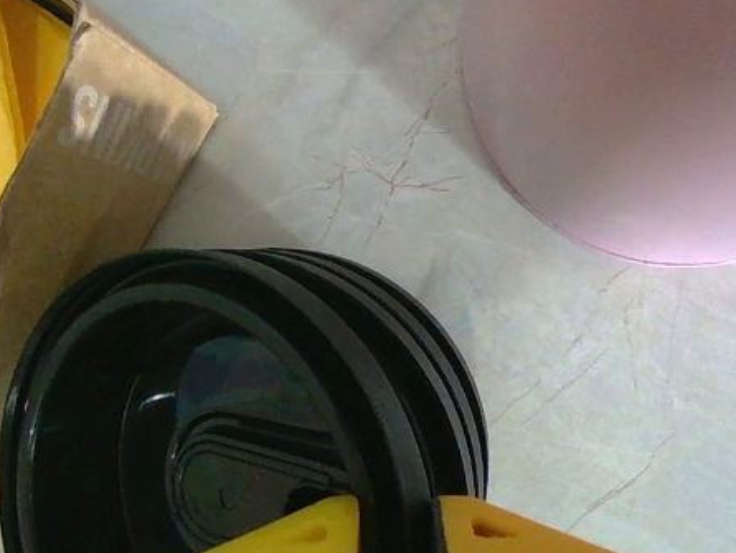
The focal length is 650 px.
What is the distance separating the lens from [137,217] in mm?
157

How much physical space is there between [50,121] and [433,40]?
0.302 ft

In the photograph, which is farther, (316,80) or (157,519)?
(316,80)

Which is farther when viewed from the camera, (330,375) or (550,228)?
(550,228)

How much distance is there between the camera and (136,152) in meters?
0.142

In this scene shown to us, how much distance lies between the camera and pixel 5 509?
0.119 m

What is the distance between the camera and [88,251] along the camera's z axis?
0.144m

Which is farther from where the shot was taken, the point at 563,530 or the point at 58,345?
the point at 563,530

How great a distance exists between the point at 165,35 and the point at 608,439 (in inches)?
6.03

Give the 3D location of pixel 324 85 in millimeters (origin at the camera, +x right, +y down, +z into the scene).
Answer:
(-11, -49, 167)

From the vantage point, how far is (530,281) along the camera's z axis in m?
0.157

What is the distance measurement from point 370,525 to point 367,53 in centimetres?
12.0

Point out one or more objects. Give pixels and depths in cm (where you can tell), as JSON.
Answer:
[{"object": "pink cup", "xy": [698, 50]}, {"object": "cardboard box", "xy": [55, 217], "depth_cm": 12.8}, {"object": "top lid", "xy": [228, 463], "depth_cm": 12.3}]

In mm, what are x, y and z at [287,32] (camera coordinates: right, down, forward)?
(-21, -63, 169)

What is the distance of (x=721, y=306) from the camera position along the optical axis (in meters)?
0.150

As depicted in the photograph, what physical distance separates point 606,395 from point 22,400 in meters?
0.125

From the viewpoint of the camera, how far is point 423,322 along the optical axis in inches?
5.21

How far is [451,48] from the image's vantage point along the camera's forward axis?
0.162 m
